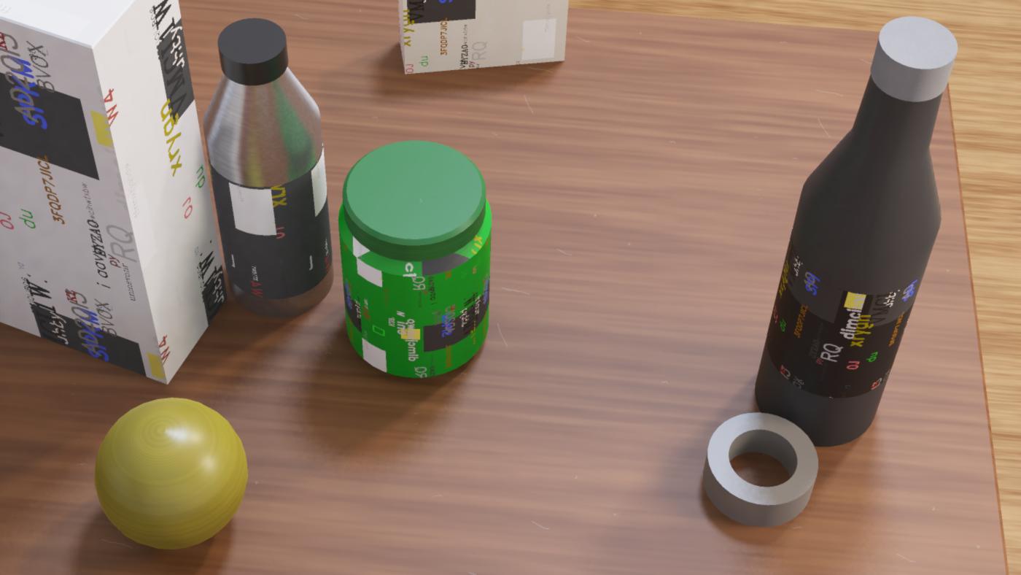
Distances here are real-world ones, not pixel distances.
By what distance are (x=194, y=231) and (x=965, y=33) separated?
5.492 feet

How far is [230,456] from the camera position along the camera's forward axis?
714 millimetres

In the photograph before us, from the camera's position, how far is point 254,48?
719 millimetres

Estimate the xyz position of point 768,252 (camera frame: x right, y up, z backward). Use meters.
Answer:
(0.136, 0.018, -0.867)

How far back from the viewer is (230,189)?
762 millimetres

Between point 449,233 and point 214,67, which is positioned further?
point 214,67

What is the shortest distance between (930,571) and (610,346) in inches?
7.43

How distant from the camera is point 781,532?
2.485 feet

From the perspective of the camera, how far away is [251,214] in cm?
77.1

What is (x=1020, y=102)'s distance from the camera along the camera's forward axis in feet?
7.03

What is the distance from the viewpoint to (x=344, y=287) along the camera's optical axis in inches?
30.98

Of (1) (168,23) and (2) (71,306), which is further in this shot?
(2) (71,306)

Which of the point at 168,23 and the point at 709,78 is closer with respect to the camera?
the point at 168,23

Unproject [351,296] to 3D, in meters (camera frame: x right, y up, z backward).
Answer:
(-0.076, -0.004, -0.779)

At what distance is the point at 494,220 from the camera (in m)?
0.88

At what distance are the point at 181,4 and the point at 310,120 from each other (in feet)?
0.88

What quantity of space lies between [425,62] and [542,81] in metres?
0.07
